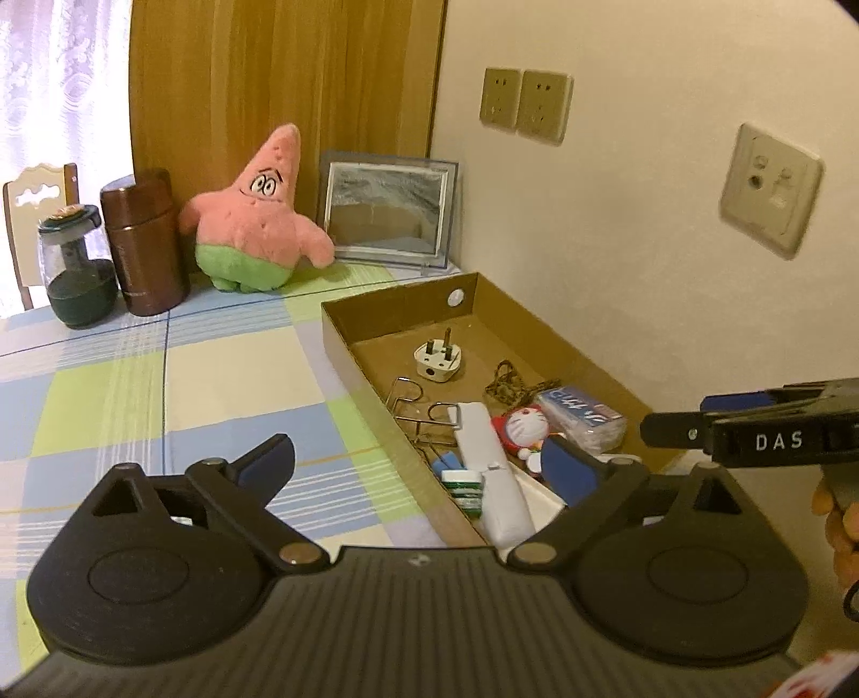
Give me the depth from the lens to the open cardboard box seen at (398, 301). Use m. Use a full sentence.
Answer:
The z-distance from the camera to the open cardboard box seen at (398, 301) is 0.471 meters.
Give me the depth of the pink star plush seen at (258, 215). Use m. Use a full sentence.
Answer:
The z-distance from the camera to the pink star plush seen at (258, 215) is 0.483 meters.
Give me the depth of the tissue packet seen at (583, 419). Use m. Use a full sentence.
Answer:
The z-distance from the camera to the tissue packet seen at (583, 419) is 0.327 meters.
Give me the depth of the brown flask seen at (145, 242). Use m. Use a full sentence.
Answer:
The z-distance from the camera to the brown flask seen at (145, 242) is 0.436 meters.
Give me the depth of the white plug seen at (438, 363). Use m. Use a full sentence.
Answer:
The z-distance from the camera to the white plug seen at (438, 363) is 0.425 meters.
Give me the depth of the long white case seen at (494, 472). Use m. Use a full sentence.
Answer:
The z-distance from the camera to the long white case seen at (494, 472) is 0.310 meters.
